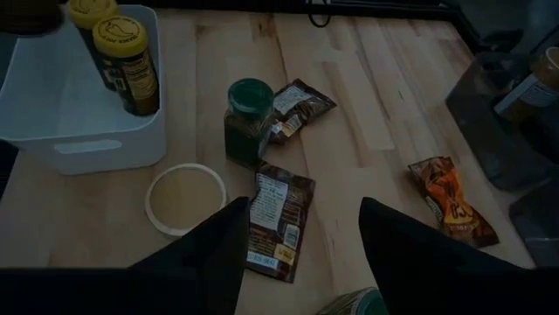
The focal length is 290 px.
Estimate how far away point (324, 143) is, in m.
0.392
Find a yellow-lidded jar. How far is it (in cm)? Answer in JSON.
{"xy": [119, 31], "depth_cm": 28.2}
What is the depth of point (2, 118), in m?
0.255
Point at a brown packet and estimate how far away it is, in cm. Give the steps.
Position in the image: (280, 204)
Edge pixels: (264, 274), (288, 171)
Apparent size = √((288 − 264)² + (274 − 171)²) = 106 px
Actual size ≈ 12.0 cm
Depth = focal length × actual size ÷ apparent size = 290 × 12.0 ÷ 106 = 32.8 cm
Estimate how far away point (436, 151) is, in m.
0.414
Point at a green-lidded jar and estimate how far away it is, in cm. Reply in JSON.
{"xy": [247, 119], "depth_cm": 27.6}
